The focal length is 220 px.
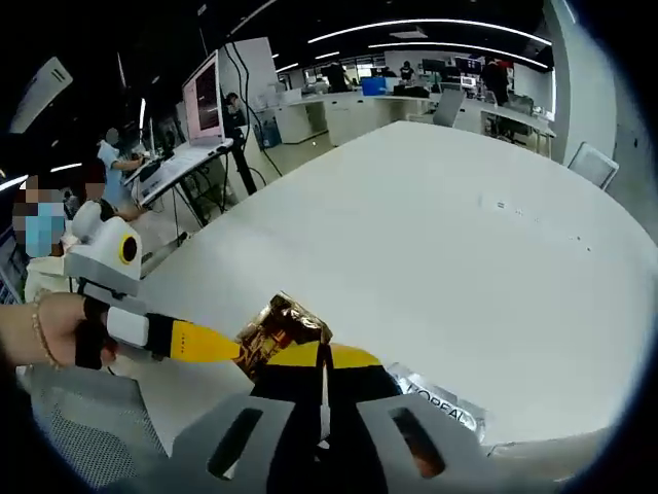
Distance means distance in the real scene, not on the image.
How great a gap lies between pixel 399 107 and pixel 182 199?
2624 mm

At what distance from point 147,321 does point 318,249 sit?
0.234 m

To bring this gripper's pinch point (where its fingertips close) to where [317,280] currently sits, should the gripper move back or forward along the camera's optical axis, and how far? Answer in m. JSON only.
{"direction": "forward", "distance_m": 0.137}

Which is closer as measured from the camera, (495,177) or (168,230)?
(495,177)

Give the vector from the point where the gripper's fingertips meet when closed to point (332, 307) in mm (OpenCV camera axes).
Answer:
(-4, 9, 104)

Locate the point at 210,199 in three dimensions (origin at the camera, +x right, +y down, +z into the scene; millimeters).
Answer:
(-1271, -542, 2118)

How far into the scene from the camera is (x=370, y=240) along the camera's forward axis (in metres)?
0.298

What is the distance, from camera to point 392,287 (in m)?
0.235

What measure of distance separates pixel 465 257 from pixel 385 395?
0.806 feet

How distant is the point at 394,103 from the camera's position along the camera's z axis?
2144mm

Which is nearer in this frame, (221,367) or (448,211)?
(221,367)

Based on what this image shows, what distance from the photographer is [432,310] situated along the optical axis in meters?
0.203

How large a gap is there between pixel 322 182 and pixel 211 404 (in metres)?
0.444

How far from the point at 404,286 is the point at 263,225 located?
0.851 feet

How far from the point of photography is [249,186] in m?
0.705

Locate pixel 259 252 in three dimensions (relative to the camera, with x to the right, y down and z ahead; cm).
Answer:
(-10.2, 0.7, 32.4)

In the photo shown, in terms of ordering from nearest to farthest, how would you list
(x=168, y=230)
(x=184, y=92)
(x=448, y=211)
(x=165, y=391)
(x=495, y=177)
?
(x=165, y=391), (x=448, y=211), (x=495, y=177), (x=184, y=92), (x=168, y=230)

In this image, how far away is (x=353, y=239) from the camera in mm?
307

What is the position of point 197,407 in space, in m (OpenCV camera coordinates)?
(-0.138, 0.171, 0.157)

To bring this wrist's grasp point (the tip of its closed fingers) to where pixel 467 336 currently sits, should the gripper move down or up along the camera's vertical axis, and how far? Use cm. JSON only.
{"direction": "down", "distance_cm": 3.2}

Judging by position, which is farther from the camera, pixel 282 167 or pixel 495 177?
pixel 282 167

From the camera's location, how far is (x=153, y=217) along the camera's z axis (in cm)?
120.8

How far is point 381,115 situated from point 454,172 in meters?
2.256

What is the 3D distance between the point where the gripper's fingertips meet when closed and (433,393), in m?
0.108

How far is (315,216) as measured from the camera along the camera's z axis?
14.43 inches

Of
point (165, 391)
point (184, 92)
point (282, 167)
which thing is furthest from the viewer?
point (282, 167)

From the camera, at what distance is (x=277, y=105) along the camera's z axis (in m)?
2.975
